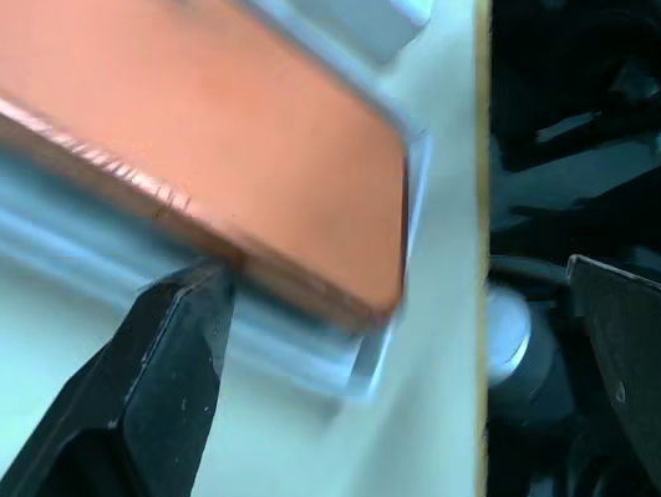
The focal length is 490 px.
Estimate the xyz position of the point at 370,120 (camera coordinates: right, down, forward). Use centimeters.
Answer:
(1.4, -4.5, 17.0)

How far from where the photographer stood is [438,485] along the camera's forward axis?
5.98 inches

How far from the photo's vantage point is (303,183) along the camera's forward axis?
5.22 inches

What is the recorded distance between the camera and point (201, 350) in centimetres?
7.8

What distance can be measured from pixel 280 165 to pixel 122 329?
73 mm

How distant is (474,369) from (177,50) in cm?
14.0

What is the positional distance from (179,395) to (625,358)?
0.230 ft

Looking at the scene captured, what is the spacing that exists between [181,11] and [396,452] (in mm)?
139

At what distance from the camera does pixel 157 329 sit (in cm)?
6.7

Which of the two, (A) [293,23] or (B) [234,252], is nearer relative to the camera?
(B) [234,252]

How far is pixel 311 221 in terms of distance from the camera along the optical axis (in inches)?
5.03

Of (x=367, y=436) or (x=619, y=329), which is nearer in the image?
(x=619, y=329)

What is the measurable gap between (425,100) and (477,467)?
141 mm

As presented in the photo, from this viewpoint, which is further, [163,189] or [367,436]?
[367,436]

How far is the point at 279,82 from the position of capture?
5.80 inches

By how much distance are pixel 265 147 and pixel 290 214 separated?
21 mm

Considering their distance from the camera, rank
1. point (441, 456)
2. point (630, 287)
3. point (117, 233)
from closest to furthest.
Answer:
point (630, 287), point (117, 233), point (441, 456)

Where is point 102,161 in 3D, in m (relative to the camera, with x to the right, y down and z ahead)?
(-0.044, -0.017, 0.096)

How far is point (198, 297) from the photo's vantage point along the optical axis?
7.8cm

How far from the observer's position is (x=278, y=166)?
0.130 m

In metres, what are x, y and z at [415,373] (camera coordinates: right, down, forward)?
(0.027, 0.040, 0.157)

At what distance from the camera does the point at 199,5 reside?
0.137 meters

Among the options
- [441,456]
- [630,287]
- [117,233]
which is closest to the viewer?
[630,287]
